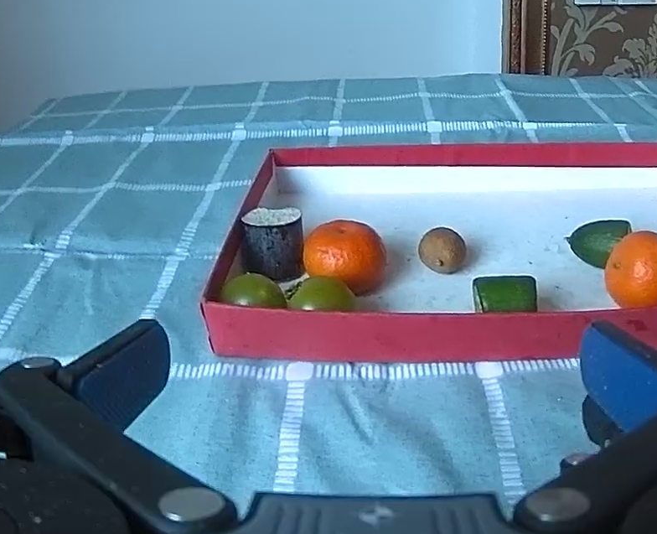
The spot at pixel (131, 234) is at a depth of 42.3 cm.
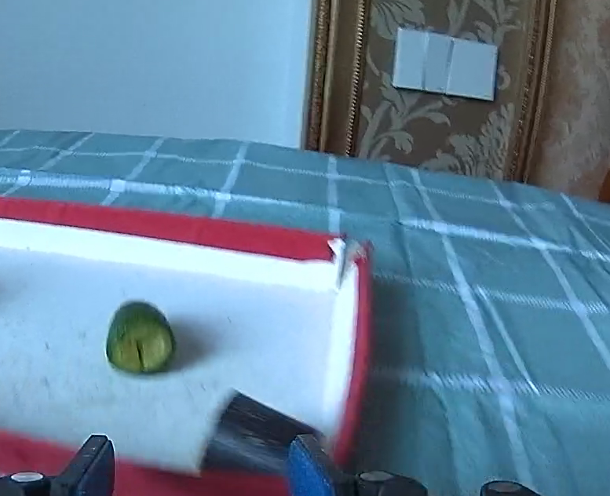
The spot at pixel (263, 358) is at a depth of 28.6 cm.
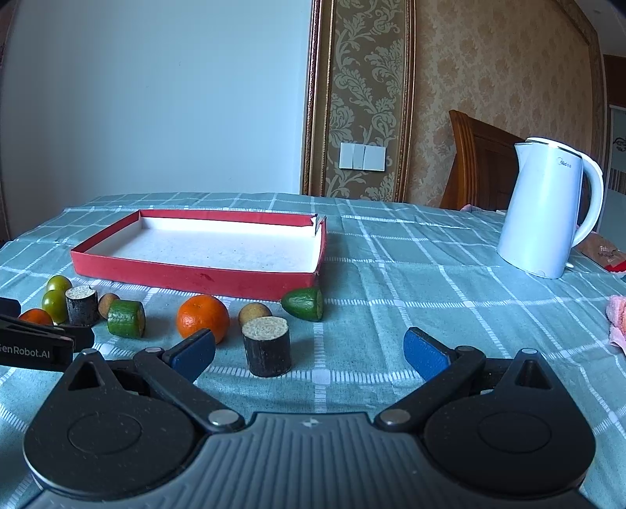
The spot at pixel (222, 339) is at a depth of 23.8 cm.
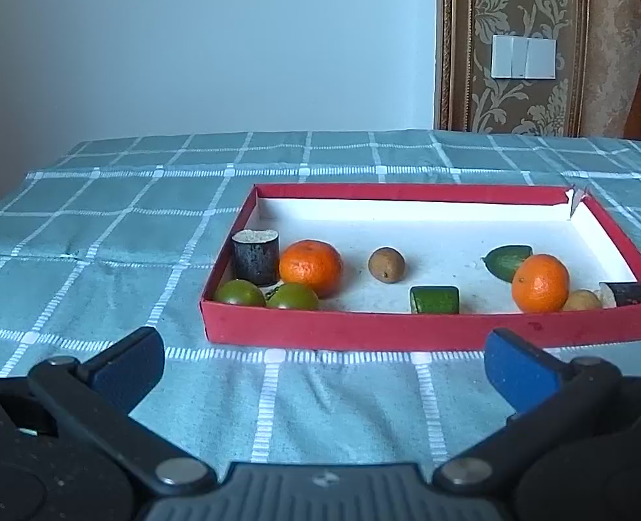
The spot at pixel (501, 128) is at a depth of 97.5 cm.
